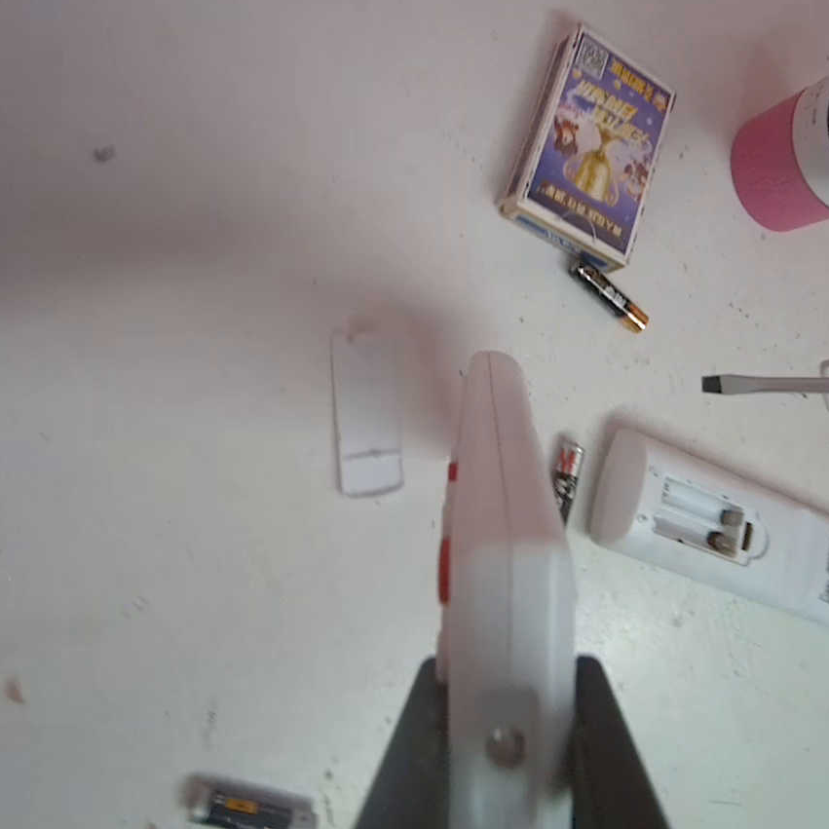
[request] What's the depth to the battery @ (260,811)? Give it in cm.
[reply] 22.5 cm
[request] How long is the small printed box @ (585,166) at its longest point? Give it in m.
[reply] 0.091 m
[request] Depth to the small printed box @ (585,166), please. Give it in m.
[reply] 0.288 m
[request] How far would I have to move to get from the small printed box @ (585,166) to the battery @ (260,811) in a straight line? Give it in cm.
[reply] 26.0 cm
